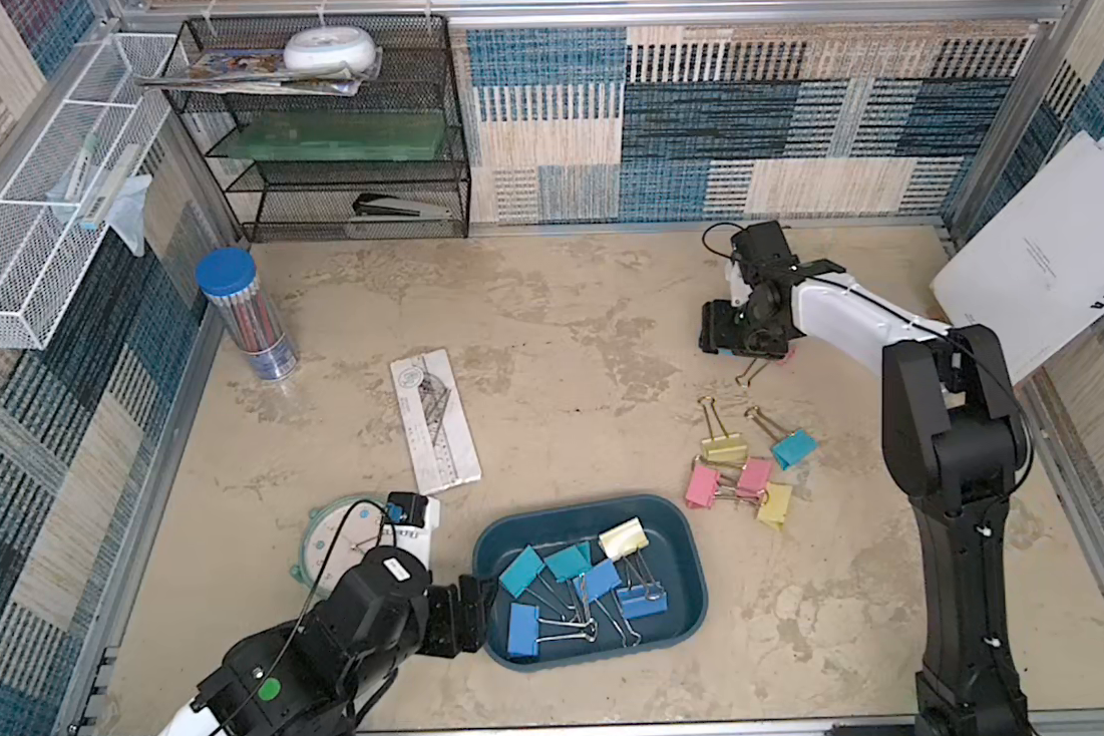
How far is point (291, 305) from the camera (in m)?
1.141
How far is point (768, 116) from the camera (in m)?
1.120
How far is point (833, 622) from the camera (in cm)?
85.0
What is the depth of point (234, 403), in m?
1.032
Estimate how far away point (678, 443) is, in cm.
98.9
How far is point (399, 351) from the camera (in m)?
1.084
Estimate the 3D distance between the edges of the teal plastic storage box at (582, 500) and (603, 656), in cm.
17.1
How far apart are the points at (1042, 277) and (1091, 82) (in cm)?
26.6
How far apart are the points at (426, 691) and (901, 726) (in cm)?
49.3
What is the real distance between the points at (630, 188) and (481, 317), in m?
0.318
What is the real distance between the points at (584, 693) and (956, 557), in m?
0.409
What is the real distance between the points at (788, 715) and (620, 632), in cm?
19.0
